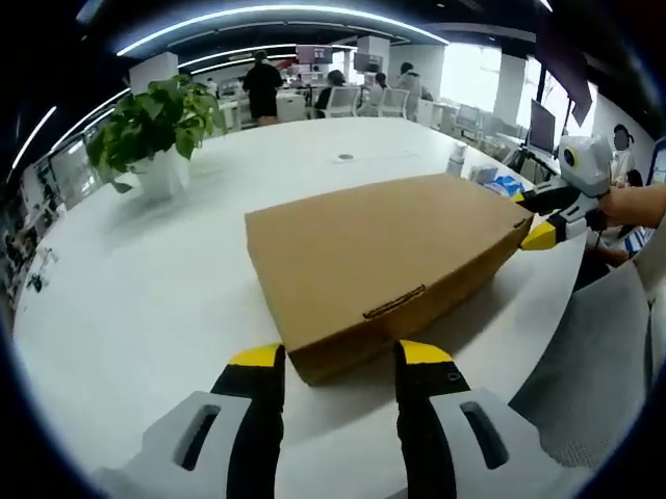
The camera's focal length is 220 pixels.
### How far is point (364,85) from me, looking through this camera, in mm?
Looks like 2948mm.

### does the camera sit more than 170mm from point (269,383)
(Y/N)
N

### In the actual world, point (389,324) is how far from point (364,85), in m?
Somewhere around 3.976m.

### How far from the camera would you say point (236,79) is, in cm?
437.0cm, roughly.

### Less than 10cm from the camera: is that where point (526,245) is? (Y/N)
N

